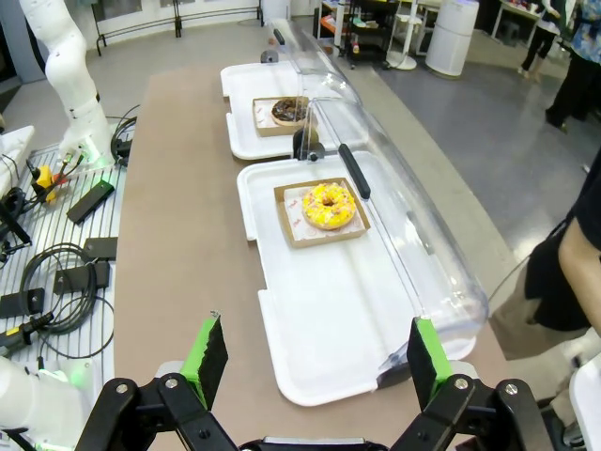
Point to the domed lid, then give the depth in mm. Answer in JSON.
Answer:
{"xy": [403, 236], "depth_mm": 371}

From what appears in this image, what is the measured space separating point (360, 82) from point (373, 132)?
98.65 inches

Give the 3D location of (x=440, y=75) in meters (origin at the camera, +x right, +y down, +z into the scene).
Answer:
(1.395, -1.580, 2.973)

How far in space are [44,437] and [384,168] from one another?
0.680 metres

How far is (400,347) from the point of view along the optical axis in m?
0.466

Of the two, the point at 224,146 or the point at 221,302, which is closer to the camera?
the point at 221,302

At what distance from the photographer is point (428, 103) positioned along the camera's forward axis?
258.3cm

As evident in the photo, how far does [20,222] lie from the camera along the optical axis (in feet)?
2.486

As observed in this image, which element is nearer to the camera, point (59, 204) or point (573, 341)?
point (59, 204)

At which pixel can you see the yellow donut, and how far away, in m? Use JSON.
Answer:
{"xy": [328, 205], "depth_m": 0.610}

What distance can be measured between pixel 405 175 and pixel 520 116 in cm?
315.2

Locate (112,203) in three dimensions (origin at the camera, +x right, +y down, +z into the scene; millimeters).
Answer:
(-511, -82, 827)

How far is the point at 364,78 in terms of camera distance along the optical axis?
2.762m

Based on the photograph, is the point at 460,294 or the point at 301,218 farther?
the point at 301,218

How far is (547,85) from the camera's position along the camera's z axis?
3372mm

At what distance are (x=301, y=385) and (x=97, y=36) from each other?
4292mm

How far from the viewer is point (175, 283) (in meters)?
0.531

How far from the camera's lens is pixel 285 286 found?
526 millimetres

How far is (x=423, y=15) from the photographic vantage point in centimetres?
290.4
